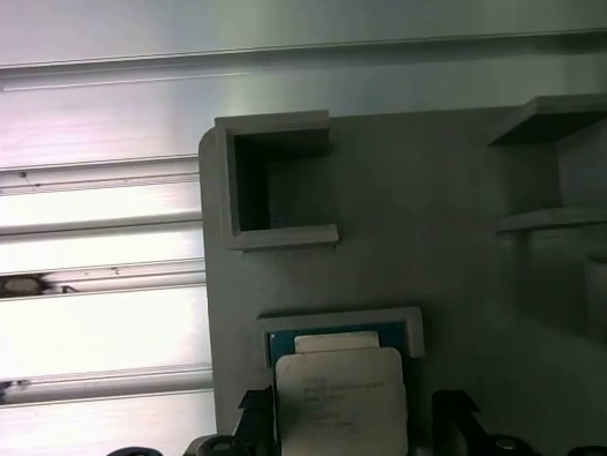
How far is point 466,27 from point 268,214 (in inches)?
4.23

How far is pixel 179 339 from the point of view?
17.4 cm

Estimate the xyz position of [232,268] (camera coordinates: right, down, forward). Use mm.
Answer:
(-26, 15, 169)

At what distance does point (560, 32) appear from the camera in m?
0.17

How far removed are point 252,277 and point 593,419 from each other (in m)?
0.14

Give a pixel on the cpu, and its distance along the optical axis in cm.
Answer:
[339, 400], 15.1 cm

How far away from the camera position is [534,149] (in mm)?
167

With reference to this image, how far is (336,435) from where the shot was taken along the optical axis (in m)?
0.15

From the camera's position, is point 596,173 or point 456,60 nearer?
point 596,173

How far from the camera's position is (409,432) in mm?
159

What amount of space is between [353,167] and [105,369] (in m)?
0.12

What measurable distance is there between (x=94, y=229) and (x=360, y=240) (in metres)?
0.10

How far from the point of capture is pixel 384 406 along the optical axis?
0.15 metres

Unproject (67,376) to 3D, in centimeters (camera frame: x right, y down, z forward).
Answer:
(-8.9, 5.6, 17.6)

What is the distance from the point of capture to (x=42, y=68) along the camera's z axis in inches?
7.14

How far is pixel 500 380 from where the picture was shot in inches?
6.48
